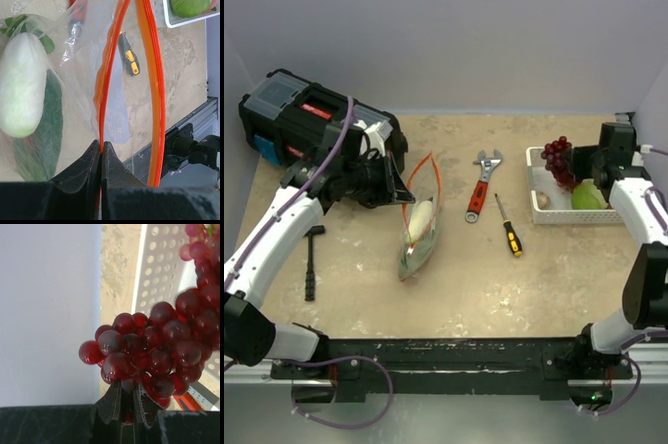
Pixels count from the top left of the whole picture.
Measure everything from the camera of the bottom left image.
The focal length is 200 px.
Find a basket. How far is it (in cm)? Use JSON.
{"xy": [153, 279], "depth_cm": 24.7}
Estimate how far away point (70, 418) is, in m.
0.032
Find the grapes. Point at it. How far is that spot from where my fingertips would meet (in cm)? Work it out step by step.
Where the fingertips would meet: pixel (128, 385), depth: about 14.6 cm
Grapes: pixel (172, 338), depth: about 13.8 cm
Ahead = object depth - fingertip depth = 13.8 - 14.6 = -0.8 cm
Right of the fingertips: about 3.1 cm
Down from the fingertips: about -3.4 cm
Total distance = sqrt(ahead^2 + right^2 + down^2) = sqrt((-0.8)^2 + 3.1^2 + (-3.4)^2) = 4.7 cm
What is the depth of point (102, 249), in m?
0.411
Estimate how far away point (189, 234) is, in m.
0.207
